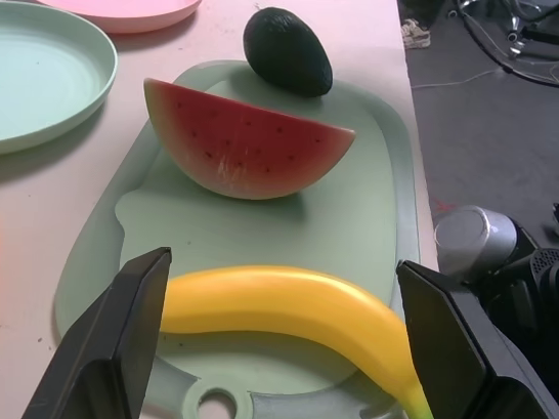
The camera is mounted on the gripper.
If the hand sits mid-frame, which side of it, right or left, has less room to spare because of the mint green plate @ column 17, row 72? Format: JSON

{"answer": "left"}

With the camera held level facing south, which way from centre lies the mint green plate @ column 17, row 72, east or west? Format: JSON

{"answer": "east"}

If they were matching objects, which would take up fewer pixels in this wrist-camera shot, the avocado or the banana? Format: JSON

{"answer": "the avocado"}

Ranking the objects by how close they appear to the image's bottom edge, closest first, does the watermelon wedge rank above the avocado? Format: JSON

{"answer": "yes"}

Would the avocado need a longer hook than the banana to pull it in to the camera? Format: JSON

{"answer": "yes"}

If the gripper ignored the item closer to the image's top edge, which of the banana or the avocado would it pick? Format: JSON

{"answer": "the banana"}

